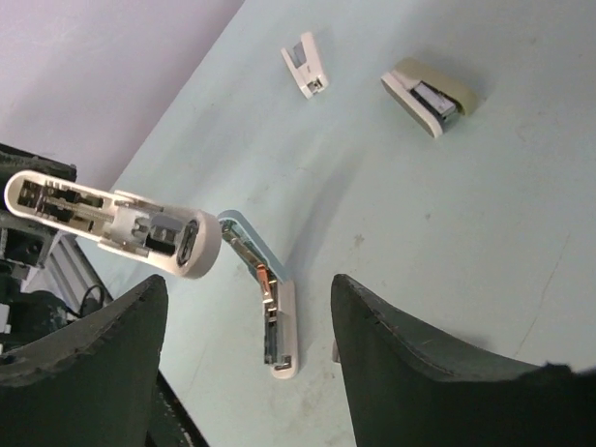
width of the small white stub stapler at (434, 97)?
1) 5.1 cm
2) 9.5 cm
3) 17.5 cm
Answer: 1
I want to know how far the small white stub stapler at (434, 97) is from the camera.
1) 78.7 cm
2) 42.1 cm
Answer: 2
